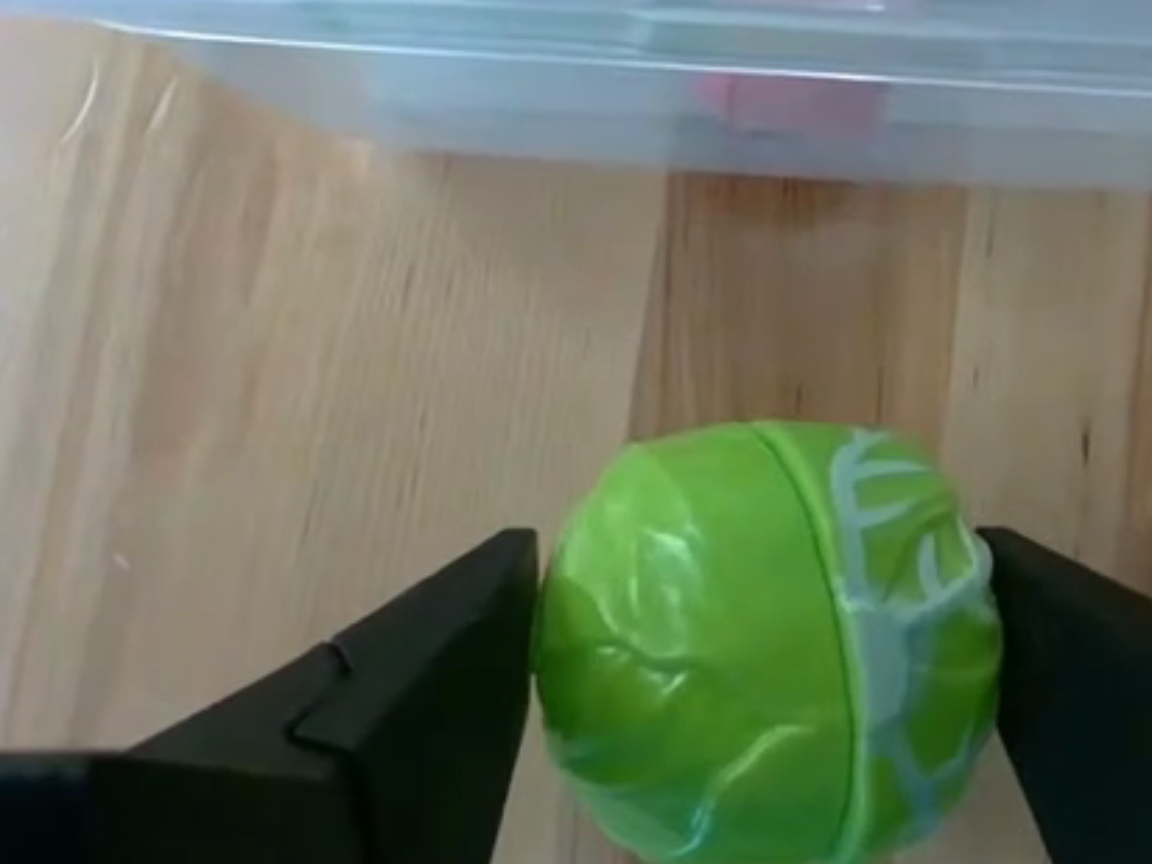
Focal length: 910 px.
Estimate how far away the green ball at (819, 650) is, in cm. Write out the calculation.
Physical size ≈ 4.9 cm
Endpoints: (535, 650), (999, 650)
Size in the image = 999 − 535 = 464 px
Depth = focal length × physical size ÷ size in the image = 910 × 4.9 ÷ 464 = 9.6 cm
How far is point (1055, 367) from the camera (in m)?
0.13
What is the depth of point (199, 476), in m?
0.14
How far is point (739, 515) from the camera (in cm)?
9.3
